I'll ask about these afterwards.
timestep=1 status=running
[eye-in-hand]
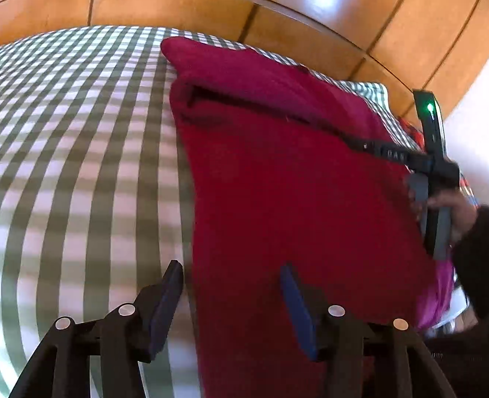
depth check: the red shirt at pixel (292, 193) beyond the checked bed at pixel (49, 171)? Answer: Yes
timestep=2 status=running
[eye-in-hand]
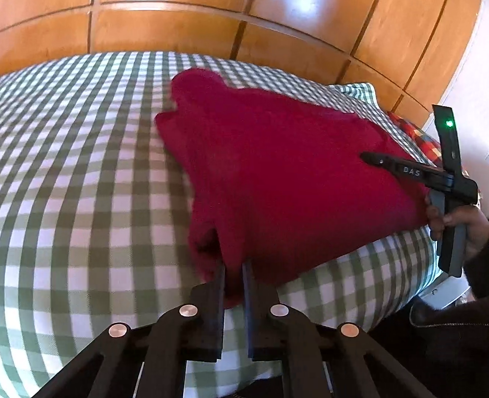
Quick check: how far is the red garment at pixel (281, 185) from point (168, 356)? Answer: 145 millimetres
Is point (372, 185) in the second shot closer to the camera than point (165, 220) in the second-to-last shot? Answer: No
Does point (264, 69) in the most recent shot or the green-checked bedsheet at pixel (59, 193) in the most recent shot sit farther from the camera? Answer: Point (264, 69) in the most recent shot
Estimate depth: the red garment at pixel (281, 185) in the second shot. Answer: 175 millimetres
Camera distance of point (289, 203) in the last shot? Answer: 166 millimetres
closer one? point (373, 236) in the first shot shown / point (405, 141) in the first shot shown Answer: Point (373, 236) in the first shot shown
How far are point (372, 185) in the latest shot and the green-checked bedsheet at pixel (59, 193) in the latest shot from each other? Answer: 297 millimetres
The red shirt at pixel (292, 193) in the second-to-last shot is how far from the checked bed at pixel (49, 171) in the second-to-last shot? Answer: 187 millimetres
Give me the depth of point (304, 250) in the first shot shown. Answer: 153 millimetres
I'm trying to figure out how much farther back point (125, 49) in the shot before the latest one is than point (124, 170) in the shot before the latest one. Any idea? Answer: 124 millimetres
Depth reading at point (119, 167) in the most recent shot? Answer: 173 millimetres
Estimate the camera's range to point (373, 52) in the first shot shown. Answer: 552 millimetres
